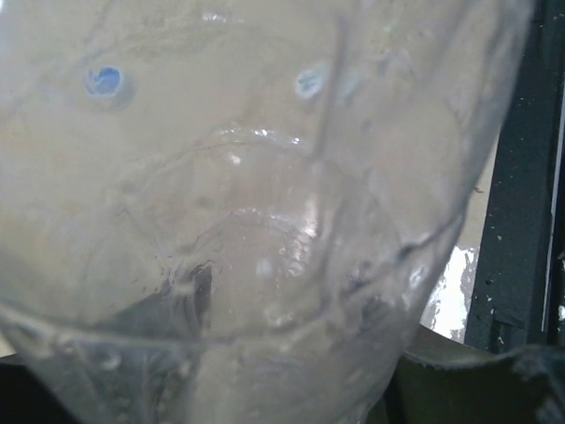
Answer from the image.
From the camera's point of view, is pixel 325,137 or pixel 111,21 farther away?
pixel 111,21
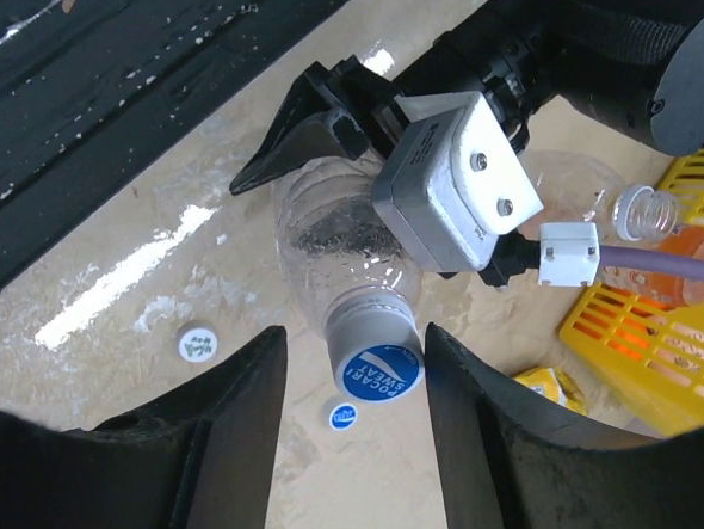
From the camera's point of view, is pixel 333,20 or pixel 473,222 farther away?
pixel 333,20
